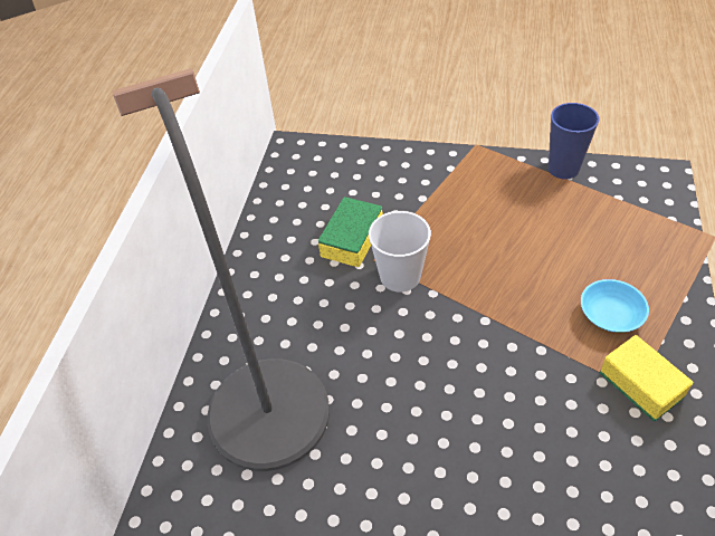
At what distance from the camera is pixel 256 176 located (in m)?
1.290

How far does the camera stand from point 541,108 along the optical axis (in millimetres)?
2760

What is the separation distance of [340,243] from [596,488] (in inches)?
20.07

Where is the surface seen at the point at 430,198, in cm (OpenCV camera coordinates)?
(12.7, -12.1, 122.8)

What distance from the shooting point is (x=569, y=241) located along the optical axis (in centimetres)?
114.5

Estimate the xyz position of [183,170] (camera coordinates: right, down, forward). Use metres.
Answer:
(-0.173, -0.097, 0.702)

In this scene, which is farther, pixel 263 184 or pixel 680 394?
pixel 263 184

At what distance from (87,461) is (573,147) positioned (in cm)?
87.0

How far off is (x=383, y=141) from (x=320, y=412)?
58.7cm

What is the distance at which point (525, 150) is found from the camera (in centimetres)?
129.5

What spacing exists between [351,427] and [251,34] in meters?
0.678

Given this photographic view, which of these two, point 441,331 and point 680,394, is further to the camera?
point 441,331

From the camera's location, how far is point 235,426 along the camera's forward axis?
94.7cm

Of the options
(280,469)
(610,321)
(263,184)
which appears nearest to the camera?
(280,469)

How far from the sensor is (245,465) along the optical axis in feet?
2.997

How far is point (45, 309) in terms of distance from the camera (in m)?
2.252

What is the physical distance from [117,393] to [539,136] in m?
2.145

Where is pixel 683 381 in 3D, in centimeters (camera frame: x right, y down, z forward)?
(42.6, 14.8, 92.5)

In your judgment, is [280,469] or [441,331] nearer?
[280,469]

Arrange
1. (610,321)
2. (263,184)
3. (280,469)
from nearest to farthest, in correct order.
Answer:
(280,469) → (610,321) → (263,184)

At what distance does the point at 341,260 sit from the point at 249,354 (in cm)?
32.5

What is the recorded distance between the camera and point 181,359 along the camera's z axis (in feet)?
3.399

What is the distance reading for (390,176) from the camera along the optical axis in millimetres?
1270
